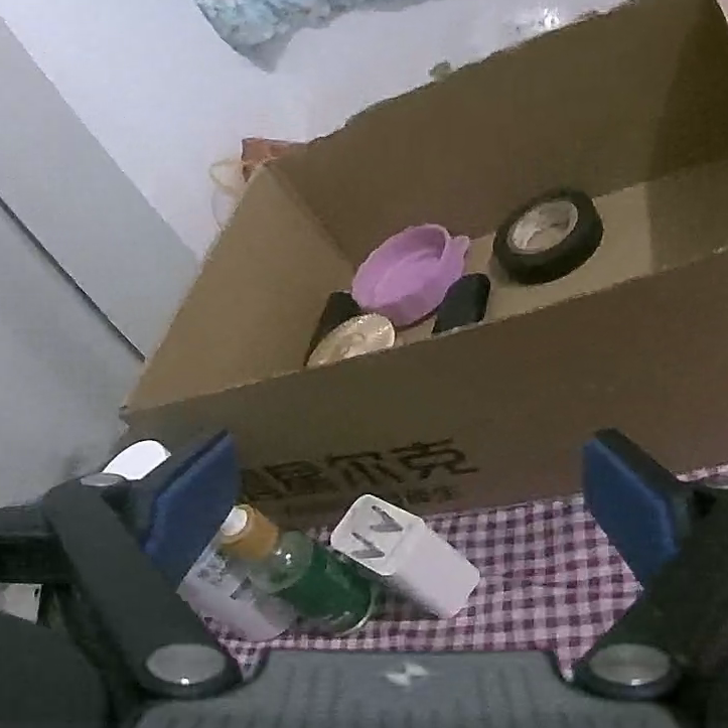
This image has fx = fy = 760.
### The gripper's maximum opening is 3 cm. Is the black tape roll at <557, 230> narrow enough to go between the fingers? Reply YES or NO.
NO

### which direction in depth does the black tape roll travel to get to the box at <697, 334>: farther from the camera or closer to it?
Closer

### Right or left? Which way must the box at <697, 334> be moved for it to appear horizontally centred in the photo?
Left

